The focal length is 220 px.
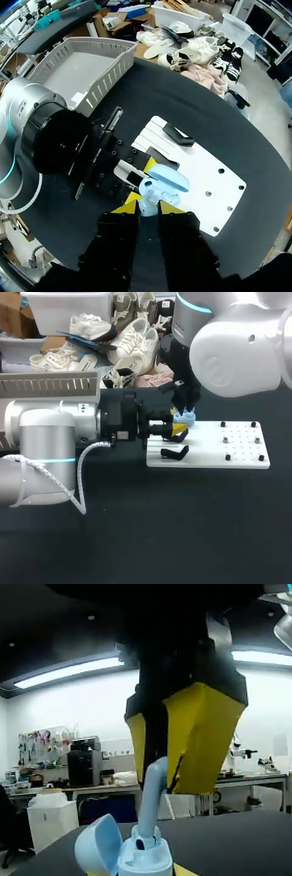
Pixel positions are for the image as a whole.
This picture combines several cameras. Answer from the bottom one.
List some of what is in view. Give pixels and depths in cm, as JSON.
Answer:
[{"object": "earbud", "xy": [152, 794], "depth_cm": 8.1}]

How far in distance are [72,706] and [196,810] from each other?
98.29 inches

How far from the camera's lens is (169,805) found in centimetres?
287.3

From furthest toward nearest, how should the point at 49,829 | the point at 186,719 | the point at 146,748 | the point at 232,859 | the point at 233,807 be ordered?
1. the point at 233,807
2. the point at 49,829
3. the point at 232,859
4. the point at 146,748
5. the point at 186,719

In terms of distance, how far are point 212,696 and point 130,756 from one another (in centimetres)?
302.6

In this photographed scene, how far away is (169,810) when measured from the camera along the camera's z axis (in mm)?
2945

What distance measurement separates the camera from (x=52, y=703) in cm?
349.8

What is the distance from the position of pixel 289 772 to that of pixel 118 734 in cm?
243.8

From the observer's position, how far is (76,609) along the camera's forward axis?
2.779 m

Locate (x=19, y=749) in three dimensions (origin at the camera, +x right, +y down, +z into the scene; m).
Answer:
(-2.226, 0.233, 3.408)

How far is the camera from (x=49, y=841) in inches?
76.33

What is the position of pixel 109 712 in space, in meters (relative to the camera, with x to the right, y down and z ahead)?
(-0.548, -0.280, 3.321)

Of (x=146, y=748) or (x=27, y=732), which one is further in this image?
(x=27, y=732)

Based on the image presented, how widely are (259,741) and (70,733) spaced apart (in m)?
2.861

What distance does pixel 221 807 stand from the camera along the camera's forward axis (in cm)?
270.2

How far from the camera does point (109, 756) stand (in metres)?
3.084

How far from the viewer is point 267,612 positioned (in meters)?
2.874

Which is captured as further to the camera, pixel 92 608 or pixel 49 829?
pixel 92 608
